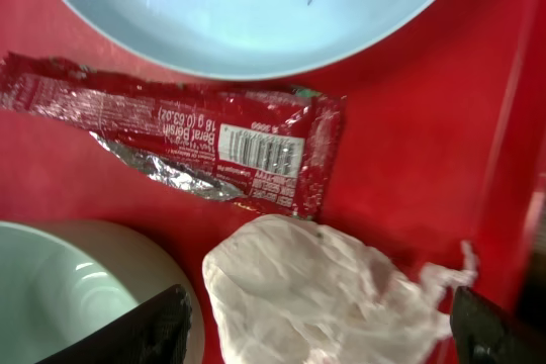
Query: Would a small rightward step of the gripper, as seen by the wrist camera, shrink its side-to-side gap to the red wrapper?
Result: No
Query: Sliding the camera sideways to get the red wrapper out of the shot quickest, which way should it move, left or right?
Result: Right
